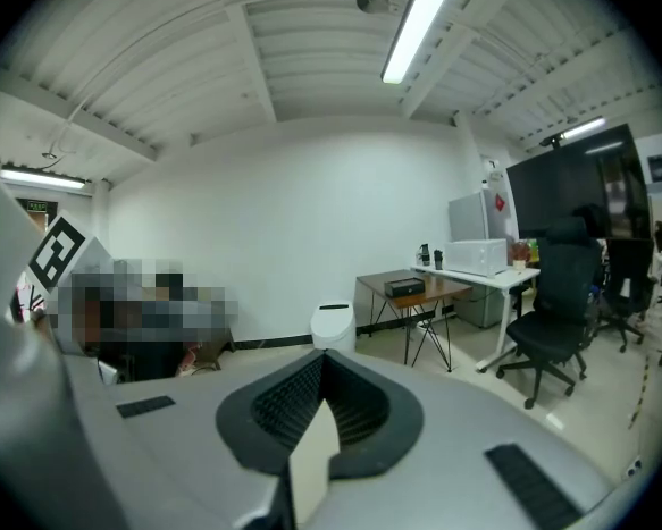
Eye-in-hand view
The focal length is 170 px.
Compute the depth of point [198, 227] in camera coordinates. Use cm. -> 166.8 centimetres
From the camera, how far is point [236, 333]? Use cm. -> 182.0 centimetres
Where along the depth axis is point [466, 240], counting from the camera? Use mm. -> 1634 millimetres
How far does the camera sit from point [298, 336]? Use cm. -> 187.0 centimetres
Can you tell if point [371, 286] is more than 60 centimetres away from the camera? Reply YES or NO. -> YES
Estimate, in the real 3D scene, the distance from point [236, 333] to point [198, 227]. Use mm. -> 1342 millimetres
